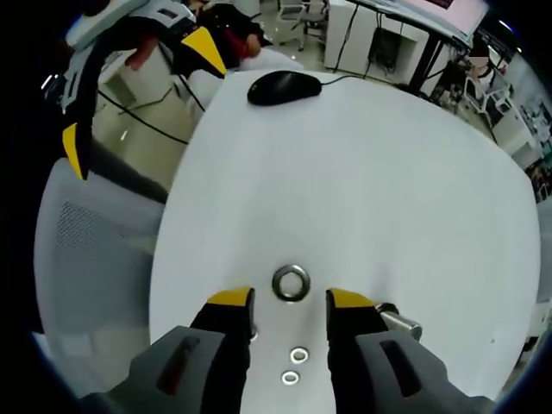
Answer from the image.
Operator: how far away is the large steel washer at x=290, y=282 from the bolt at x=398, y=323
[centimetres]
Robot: 10.3 centimetres
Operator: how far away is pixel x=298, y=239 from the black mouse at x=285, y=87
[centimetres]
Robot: 19.5 centimetres
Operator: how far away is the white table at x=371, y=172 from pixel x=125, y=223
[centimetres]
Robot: 29.4 centimetres
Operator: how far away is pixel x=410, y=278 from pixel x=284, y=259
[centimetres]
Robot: 13.8 centimetres
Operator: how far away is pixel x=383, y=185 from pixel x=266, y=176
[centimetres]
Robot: 13.1 centimetres
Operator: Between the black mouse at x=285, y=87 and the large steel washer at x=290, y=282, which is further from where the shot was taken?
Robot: the black mouse
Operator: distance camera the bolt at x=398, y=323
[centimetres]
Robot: 9.7 centimetres
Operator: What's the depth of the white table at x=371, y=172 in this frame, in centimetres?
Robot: 18.7 centimetres
